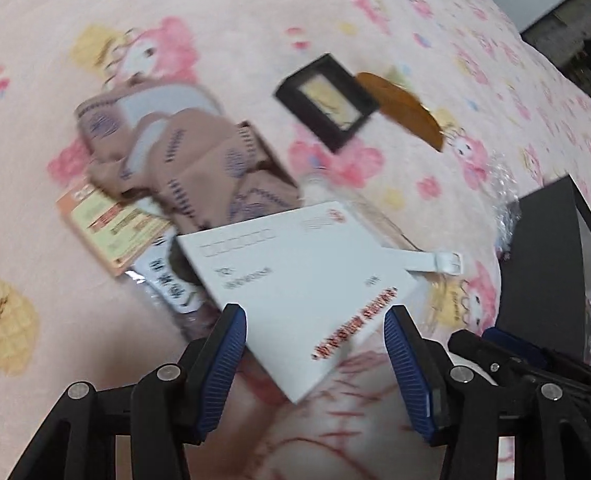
Straight-line distance, the white envelope seen at (304,276) to the point seen at (178,150)? 9.1 cm
From the camera, how far is the white envelope seen at (304,276)? 16.2 cm
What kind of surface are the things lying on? Floral patterned fabric
Seen from the camera, which is farther off, the surface at (341,284) or the point seen at (110,224)? the surface at (341,284)
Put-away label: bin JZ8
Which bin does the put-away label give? Bin JZ8
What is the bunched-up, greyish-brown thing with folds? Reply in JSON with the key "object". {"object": "piece of fabric"}
depth of the surface at (222,240) 14.8 cm
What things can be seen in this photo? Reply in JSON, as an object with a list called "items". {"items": ["flat white rectangular item", "bunched greyish-brown fabric", "small dark-framed square", "brown rounded item", "small tan and orange packet", "white-handled item", "floral fabric", "black gripper fingers"]}
